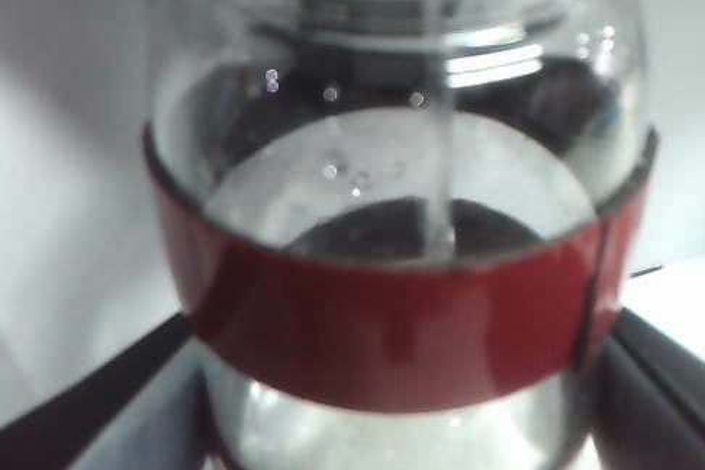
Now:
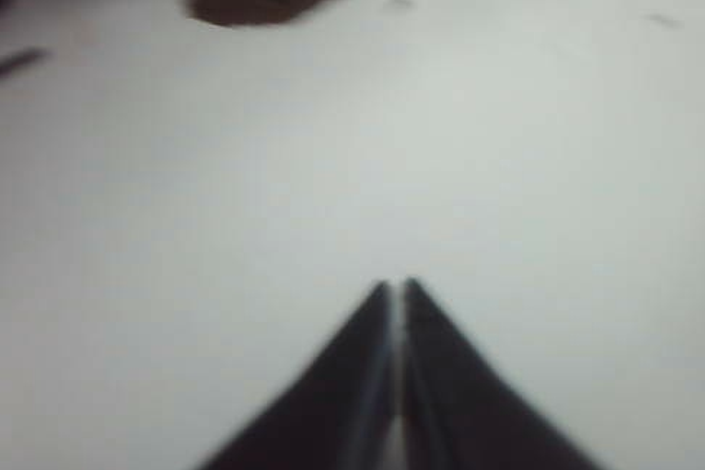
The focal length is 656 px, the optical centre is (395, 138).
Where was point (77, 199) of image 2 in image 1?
out of view
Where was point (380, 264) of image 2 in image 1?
out of view
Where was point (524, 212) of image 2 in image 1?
out of view
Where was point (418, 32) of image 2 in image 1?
out of view
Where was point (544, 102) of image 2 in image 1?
out of view
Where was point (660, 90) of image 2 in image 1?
out of view
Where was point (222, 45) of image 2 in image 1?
out of view
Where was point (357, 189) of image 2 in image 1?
out of view
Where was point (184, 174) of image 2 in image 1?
out of view
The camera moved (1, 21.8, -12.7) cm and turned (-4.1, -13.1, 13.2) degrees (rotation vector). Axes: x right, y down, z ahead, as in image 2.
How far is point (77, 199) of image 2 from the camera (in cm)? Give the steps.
Match in image 1: out of view, so can't triangulate
Depth ≈ 25.3 cm
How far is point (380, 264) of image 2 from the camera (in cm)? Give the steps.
Match in image 1: out of view, so can't triangulate
Depth ≈ 17.6 cm
